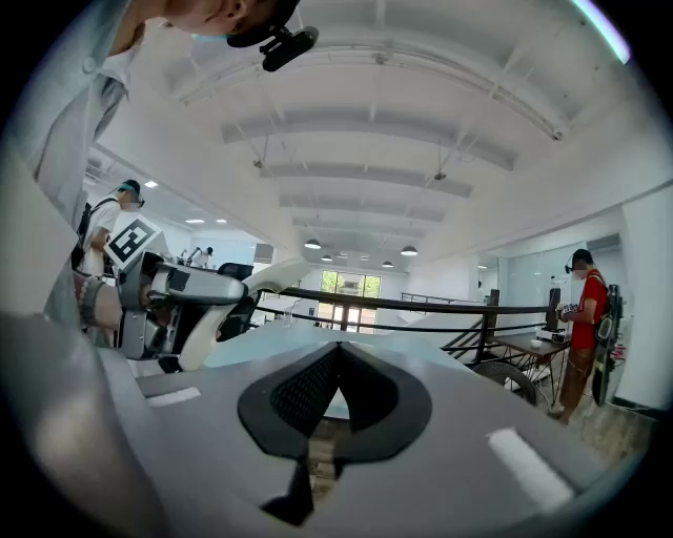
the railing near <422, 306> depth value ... 125.3 centimetres
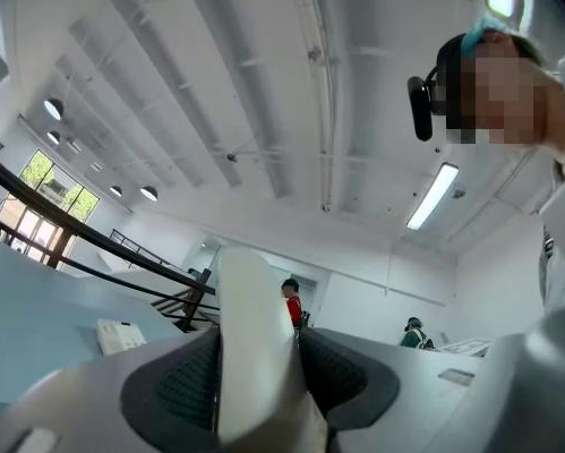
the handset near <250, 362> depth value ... 7.1 centimetres
